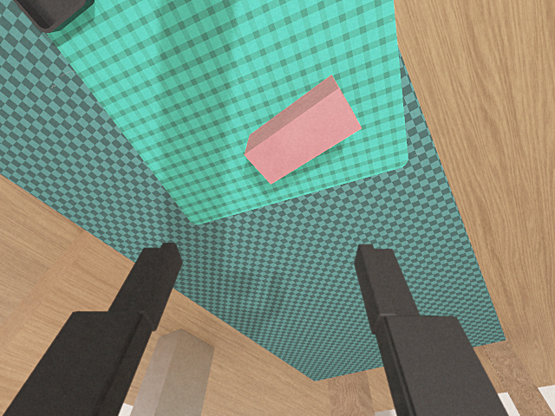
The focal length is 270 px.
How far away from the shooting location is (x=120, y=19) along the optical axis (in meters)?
0.336

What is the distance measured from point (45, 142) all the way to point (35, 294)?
1327mm

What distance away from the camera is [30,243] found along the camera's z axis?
1.866 meters

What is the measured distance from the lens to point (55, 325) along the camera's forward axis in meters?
1.168

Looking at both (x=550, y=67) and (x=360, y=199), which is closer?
(x=360, y=199)

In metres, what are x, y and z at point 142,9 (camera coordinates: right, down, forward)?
(-0.163, -0.239, 0.330)

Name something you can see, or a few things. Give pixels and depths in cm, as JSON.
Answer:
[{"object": "block", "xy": [302, 131], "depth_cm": 35.1}]

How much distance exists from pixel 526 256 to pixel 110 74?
7.839 ft

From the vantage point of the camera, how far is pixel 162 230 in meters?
0.565

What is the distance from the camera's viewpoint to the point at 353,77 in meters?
0.369

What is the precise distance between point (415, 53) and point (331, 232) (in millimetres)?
956

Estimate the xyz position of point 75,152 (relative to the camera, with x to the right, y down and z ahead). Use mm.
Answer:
(-337, -92, 456)

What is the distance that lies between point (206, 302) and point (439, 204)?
595 millimetres

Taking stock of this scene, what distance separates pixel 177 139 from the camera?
43.5cm

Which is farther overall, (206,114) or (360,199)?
(360,199)

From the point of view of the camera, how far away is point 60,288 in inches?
48.82

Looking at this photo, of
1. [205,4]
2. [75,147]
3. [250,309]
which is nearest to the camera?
[205,4]

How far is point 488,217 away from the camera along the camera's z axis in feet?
5.239
